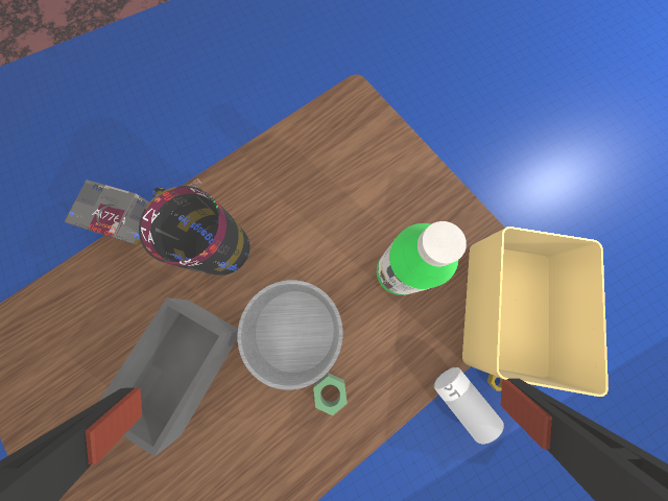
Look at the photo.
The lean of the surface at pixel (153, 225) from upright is 0°.
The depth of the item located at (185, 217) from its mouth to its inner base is 9 cm.
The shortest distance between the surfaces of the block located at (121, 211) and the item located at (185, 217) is 5 cm.
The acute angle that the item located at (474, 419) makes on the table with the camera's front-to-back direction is 35°.
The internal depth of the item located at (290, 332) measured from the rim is 3 cm.
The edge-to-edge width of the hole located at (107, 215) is 3 cm.
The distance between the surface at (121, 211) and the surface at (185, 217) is 8 cm.
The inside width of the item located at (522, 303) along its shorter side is 9 cm.
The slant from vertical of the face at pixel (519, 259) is 90°.
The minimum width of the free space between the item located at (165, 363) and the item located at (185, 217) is 4 cm.
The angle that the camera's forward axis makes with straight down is 13°.
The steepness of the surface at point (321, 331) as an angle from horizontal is 0°.
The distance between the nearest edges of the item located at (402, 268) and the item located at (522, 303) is 5 cm.
